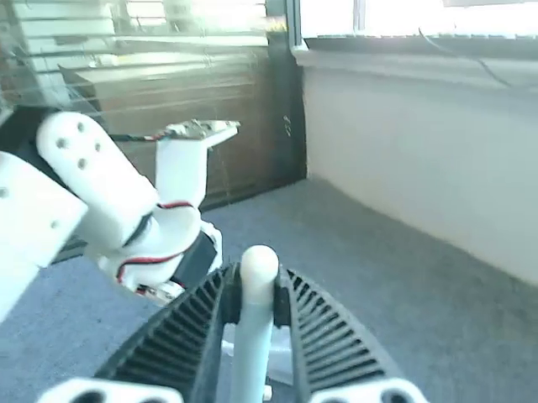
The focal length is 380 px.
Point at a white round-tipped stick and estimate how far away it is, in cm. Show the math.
Location: (258, 270)
Endpoints: (239, 272), (276, 276)
Apparent size = √((276 - 239)² + (276 - 272)²) = 37 px
Actual size ≈ 1.2 cm
Depth = focal length × actual size / apparent size = 380 × 1.2 / 37 = 12.3 cm
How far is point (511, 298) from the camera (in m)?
0.484
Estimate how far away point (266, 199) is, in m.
0.794
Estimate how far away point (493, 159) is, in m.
0.517
